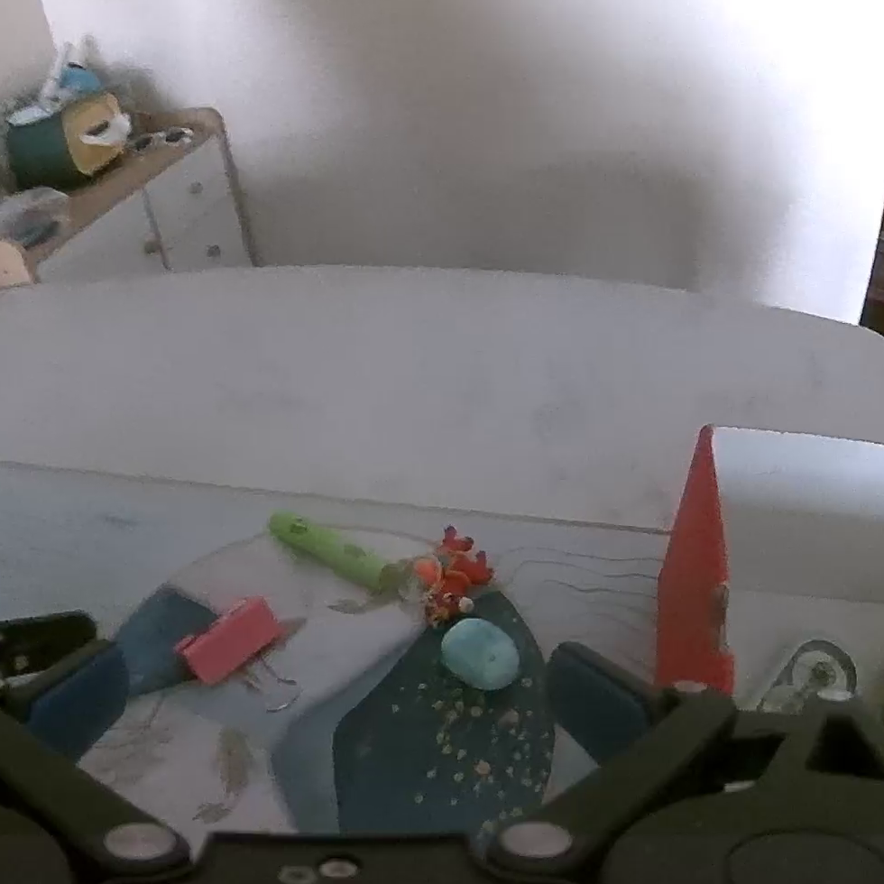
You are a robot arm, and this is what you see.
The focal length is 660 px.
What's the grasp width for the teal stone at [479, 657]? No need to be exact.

Just about 4 centimeters.

